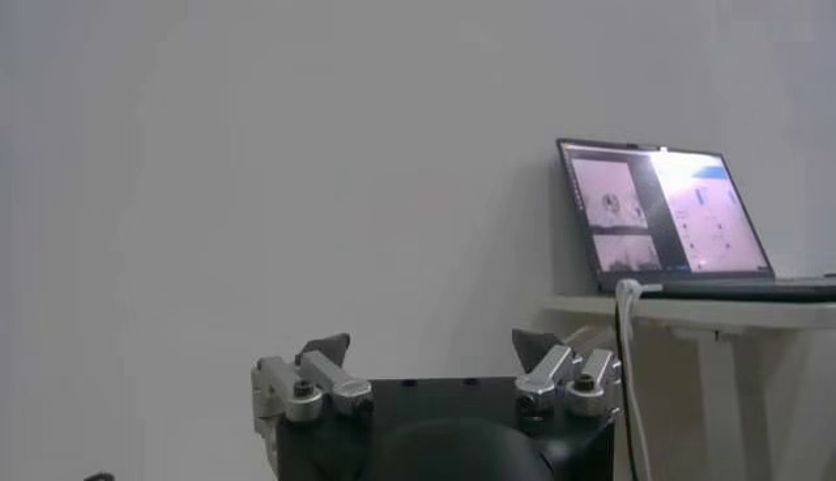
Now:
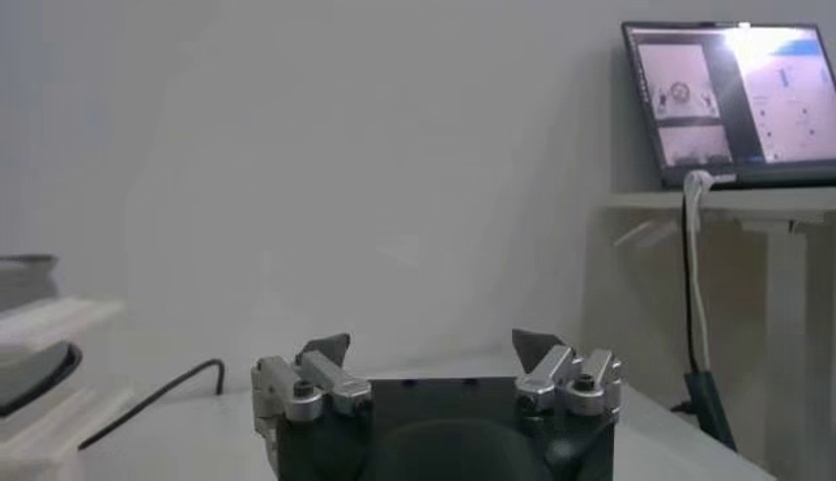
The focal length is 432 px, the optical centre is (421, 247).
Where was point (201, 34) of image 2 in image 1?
[147, 119]
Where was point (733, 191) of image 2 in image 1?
[662, 300]
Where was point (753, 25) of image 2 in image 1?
[670, 150]
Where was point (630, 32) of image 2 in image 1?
[564, 147]
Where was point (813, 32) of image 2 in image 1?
[719, 159]
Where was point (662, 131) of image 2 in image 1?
[597, 238]
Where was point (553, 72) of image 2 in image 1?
[495, 178]
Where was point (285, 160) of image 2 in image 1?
[219, 247]
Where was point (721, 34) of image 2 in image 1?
[644, 155]
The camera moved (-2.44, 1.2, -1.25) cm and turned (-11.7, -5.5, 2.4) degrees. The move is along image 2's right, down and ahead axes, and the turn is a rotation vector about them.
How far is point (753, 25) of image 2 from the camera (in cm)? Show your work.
Same point in image 1: (670, 150)
Lens distortion: small
Corrected for the turn = (670, 150) rotated by (11.7, 5.5, -2.4) degrees = (744, 28)
Parallax in x = 744 - 753 = -9 px, too small to triangulate
Depth by eye: about 64.1 cm
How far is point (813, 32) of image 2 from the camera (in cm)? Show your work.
Same point in image 1: (719, 159)
Lens distortion: small
Corrected for the turn = (719, 159) rotated by (11.7, 5.5, -2.4) degrees = (804, 34)
Parallax in x = 804 - 813 = -9 px, too small to triangulate
Depth by eye: about 65.4 cm
